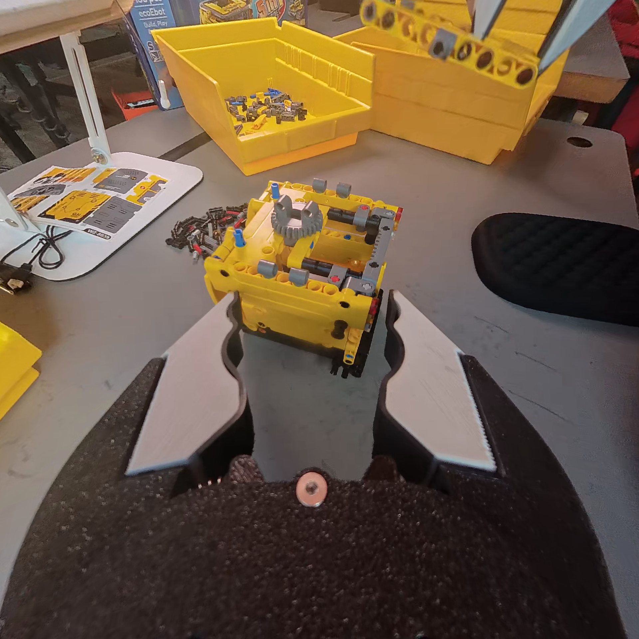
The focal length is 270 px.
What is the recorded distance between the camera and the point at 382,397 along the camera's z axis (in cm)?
7.8

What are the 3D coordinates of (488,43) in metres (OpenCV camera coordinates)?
(0.063, -0.102, 0.099)

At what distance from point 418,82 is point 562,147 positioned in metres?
0.259

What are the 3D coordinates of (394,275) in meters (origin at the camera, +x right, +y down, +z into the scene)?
(0.075, -0.044, 0.267)

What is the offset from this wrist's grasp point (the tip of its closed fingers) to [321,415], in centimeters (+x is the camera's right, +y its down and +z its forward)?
(0.2, 8.3, 3.7)

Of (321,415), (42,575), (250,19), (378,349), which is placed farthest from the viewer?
(250,19)

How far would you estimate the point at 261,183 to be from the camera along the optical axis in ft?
1.181

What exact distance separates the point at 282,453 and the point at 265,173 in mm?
355

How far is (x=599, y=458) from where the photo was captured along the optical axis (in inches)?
6.88

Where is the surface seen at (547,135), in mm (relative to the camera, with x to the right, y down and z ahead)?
(379, -305, 445)

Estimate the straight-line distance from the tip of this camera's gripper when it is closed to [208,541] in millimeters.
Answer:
121

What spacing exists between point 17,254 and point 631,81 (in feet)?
4.219

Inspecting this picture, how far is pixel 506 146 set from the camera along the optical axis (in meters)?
0.359

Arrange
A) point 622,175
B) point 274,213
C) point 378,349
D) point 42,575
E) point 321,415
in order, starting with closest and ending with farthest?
point 42,575, point 274,213, point 321,415, point 378,349, point 622,175

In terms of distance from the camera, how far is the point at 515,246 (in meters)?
0.262

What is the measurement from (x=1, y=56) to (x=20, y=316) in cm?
184.4

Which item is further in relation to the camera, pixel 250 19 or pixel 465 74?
pixel 250 19

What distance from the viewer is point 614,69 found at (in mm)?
447

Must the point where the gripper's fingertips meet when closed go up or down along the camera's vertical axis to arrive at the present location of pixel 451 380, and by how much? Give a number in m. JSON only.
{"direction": "down", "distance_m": 0.033}

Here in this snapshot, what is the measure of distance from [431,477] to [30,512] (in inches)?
9.02

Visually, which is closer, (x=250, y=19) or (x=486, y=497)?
(x=486, y=497)

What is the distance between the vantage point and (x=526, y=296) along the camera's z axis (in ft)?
0.778

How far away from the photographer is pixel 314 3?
0.739 m

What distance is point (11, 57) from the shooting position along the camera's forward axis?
1174 millimetres

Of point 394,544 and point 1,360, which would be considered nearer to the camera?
point 394,544

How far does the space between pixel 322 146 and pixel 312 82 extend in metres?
0.152

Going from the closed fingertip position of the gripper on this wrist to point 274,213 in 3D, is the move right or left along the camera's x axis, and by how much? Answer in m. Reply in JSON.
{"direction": "left", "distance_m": 0.025}
